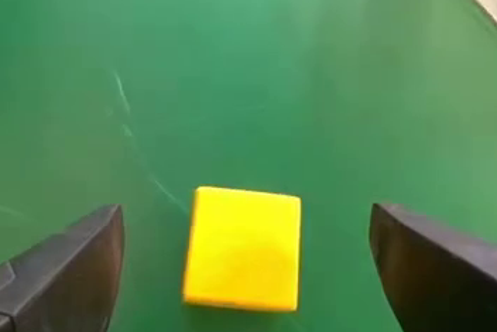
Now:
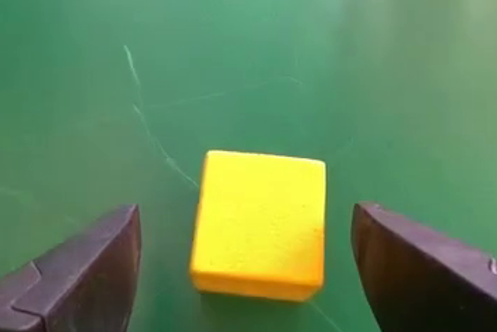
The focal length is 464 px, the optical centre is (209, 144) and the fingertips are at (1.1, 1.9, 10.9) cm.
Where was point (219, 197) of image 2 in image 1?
[207, 230]
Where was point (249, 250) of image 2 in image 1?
[234, 280]
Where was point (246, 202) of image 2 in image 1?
[231, 235]
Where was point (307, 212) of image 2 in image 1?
[284, 244]
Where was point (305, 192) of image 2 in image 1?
[283, 226]
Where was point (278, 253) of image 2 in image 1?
[259, 280]
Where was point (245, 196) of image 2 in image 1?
[231, 229]
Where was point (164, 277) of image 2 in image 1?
[152, 299]
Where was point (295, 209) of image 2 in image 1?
[274, 241]
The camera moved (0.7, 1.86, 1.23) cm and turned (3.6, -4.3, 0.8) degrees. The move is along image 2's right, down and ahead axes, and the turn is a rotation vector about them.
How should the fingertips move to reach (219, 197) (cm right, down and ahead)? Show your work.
In image 1: (207, 230)
Lens distortion: small
Corrected for the turn = (207, 230) rotated by (-3.6, 4.3, -0.8) degrees = (244, 261)
Shift in y = 261 − 197 = 64 px
Pixels from centre = 261 − 144 = 117 px
Depth = (focal length × move down − pixels from centre × move ahead) / shift = (464 × 1.86 − 117 × 1.23) / 64 = (863.04 − 143.91) / 64 = 719.13 / 64 = 11.2 cm
Right of the camera = (x − centre x) × depth / focal length = (219 − 209) × 11.2 / 464 = 0.2 cm
Down from the camera = (y − centre y) × depth / focal length = (197 − 144) × 11.2 / 464 = 1.3 cm
Offset = (right, down, depth) − fingertips = (0.2, 1.3, 11.2) − (1.1, 1.9, 10.9) = (-0.9, -0.6, 0.3) cm
Would closing now pinch that exact spot? yes
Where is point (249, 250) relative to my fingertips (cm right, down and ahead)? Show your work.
In image 1: (234, 280)
Lens distortion: small
Corrected for the turn = (234, 280) rotated by (-3.6, 4.3, -0.8) degrees = (272, 313)
Shift in y = 313 − 250 = 63 px
Pixels from centre = 313 − 144 = 169 px
Depth = (focal length × move down − pixels from centre × move ahead) / shift = (464 × 1.86 − 169 × 1.23) / 63 = (863.04 − 207.87) / 63 = 655.17 / 63 = 10.4 cm
Right of the camera = (x − centre x) × depth / focal length = (249 − 209) × 10.4 / 464 = 0.9 cm
Down from the camera = (y − centre y) × depth / focal length = (250 − 144) × 10.4 / 464 = 2.4 cm
Offset = (right, down, depth) − fingertips = (0.9, 2.4, 10.4) − (1.1, 1.9, 10.9) = (-0.2, 0.5, -0.5) cm
Would closing now pinch that exact spot? yes
